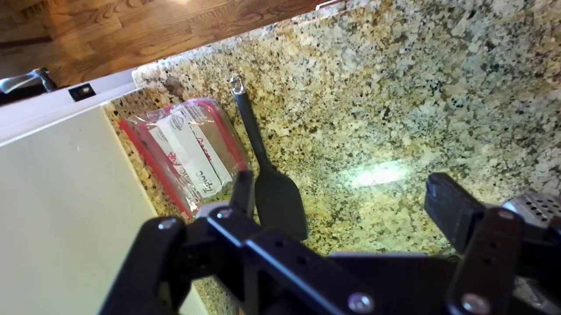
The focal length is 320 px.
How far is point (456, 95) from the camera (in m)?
0.510
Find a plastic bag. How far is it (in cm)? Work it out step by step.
Location: (182, 134)
Edges: (164, 108), (223, 192)
Size in pixels = sqrt((223 - 164)^2 + (192 - 108)^2) = 103 px
True size: about 18.2 cm
Depth = focal length * true size / size in pixels = 320 * 18.2 / 103 = 56.5 cm
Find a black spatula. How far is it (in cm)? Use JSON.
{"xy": [279, 206], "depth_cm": 64.7}
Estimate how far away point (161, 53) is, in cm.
170.6
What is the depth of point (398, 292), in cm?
8.3
